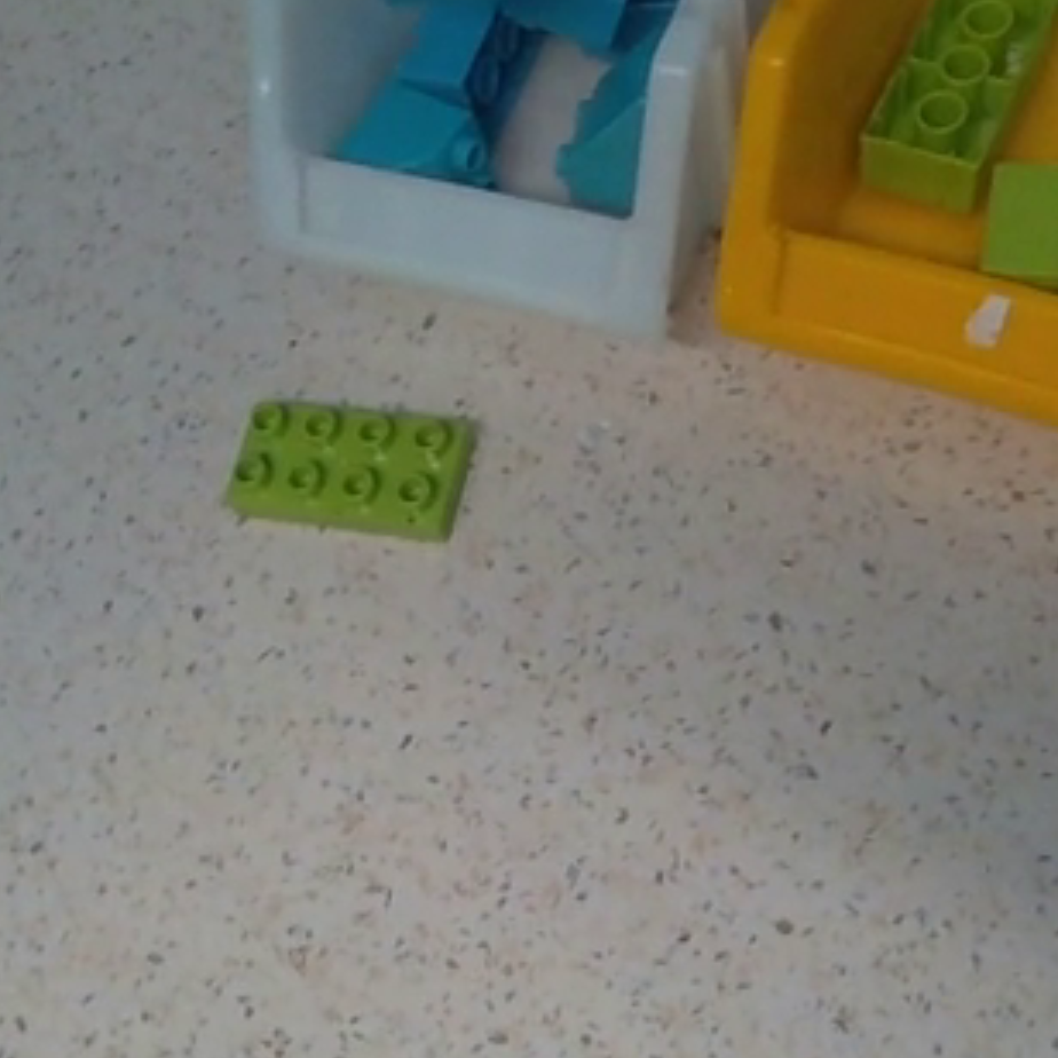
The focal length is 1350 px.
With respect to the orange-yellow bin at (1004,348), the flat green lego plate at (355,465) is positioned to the left in the frame.
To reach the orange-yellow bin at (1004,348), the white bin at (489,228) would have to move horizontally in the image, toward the right.
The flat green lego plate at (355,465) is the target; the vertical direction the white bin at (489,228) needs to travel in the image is down.
